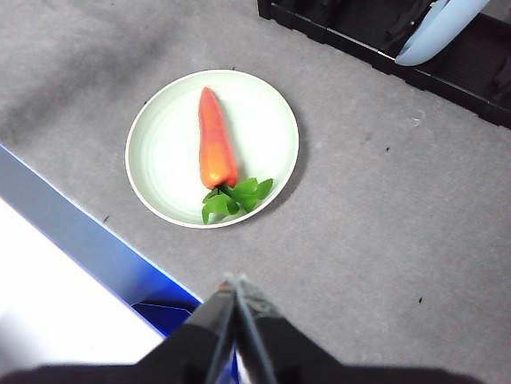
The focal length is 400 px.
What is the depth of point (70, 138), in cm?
50.7
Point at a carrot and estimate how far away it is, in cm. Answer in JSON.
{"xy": [218, 168], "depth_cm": 42.0}
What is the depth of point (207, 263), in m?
0.431
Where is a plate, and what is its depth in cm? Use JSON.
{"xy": [163, 139], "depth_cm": 48.5}
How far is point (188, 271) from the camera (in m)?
0.431
